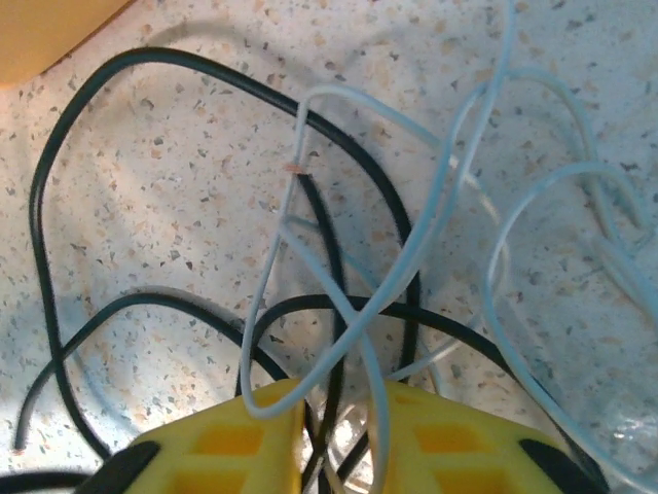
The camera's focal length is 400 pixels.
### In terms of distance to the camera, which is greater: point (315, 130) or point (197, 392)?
point (197, 392)

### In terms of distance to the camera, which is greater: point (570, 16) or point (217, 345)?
point (217, 345)

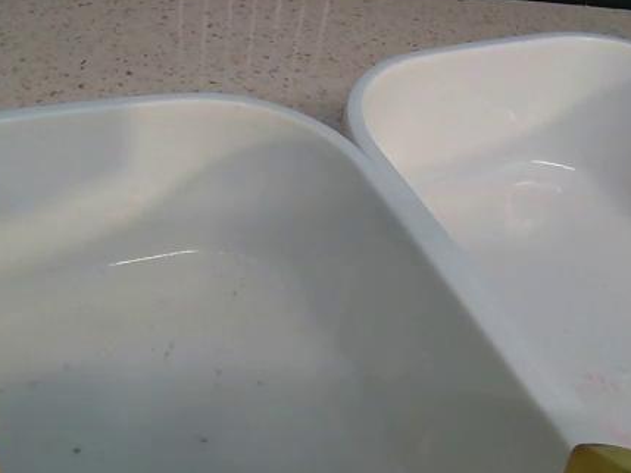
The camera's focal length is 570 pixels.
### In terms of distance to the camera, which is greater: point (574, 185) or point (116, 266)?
point (574, 185)

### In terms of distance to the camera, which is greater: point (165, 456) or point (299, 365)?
point (299, 365)

